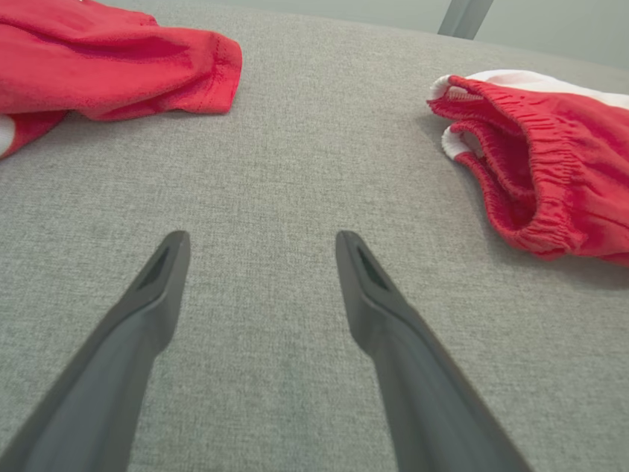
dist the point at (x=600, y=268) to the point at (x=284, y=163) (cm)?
Approximately 16.9 centimeters.
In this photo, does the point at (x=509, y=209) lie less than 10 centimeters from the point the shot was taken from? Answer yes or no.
No.
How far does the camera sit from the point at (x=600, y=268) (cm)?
Approximately 20.5 centimeters.
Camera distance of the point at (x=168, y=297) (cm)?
Approximately 7.9 centimeters.
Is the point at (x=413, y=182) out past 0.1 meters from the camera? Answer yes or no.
Yes.
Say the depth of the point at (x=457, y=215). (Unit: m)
Approximately 0.206 meters.
